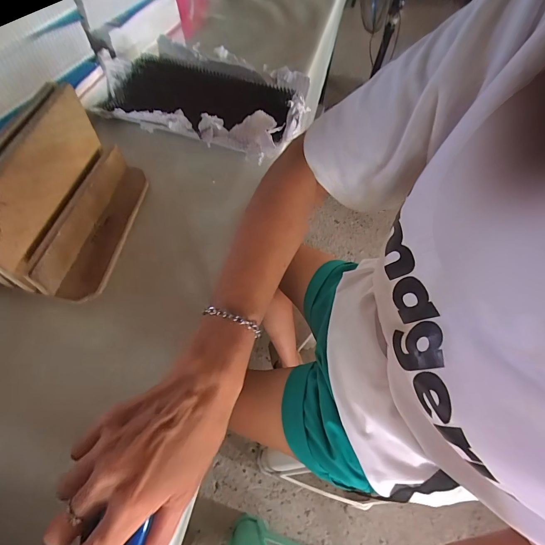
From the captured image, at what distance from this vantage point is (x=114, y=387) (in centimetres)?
30.0

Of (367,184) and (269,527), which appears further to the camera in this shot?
(269,527)

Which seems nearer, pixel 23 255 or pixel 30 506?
pixel 30 506

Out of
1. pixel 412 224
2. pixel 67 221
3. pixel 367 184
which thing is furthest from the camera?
pixel 67 221

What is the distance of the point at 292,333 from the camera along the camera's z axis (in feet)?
2.71

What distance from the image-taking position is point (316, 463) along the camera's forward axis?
449 millimetres

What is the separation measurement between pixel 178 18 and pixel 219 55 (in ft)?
0.72

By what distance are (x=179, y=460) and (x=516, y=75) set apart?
30.2cm

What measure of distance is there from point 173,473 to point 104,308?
0.19 metres

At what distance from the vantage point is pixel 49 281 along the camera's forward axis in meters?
0.32

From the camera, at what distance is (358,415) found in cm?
37.1

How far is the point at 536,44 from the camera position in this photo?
0.529 feet

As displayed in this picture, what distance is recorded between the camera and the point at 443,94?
202 millimetres

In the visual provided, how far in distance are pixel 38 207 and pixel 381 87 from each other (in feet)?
1.09

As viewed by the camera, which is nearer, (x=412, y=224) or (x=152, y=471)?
(x=152, y=471)

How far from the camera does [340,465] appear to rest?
0.41 metres

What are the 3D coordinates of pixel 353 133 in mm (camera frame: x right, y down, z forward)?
(68, -116, 263)

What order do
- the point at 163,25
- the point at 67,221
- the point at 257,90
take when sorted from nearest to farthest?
the point at 67,221 < the point at 257,90 < the point at 163,25

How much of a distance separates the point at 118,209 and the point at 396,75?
0.32 m

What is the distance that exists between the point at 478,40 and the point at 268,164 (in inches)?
10.46

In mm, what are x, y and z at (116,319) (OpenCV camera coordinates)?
(-162, 49, 328)

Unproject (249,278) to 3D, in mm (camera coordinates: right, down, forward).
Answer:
(-19, 5, 263)

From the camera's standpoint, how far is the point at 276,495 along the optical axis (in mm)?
912
